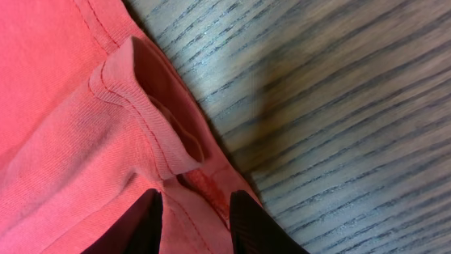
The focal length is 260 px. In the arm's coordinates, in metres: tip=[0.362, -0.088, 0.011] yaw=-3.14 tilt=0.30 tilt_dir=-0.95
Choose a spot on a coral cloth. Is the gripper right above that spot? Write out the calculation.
Coral cloth: pixel (73, 129)
Where the gripper would land: (200, 185)
Error right in the picture ≈ -0.047 m
Error up in the picture ≈ 0.025 m
Picture right, in the arm's axes = (cos(yaw), sin(yaw)) = (cos(-3.14), sin(-3.14)) = (-1.000, -0.002)
Picture up, in the arm's axes = (-sin(yaw), cos(yaw)) = (0.002, -1.000)
Move = error right * picture right + error up * picture up = -0.047 * (-1.000, -0.002) + 0.025 * (0.002, -1.000) = (0.047, -0.025) m
Target = tip + move = (0.362, -0.088) + (0.047, -0.025) = (0.409, -0.113) m
Length of the move = sqrt(0.047^2 + (-0.025)^2) = 0.053 m
Lined up (within 0.02 m)? 0.053 >= 0.02, so no
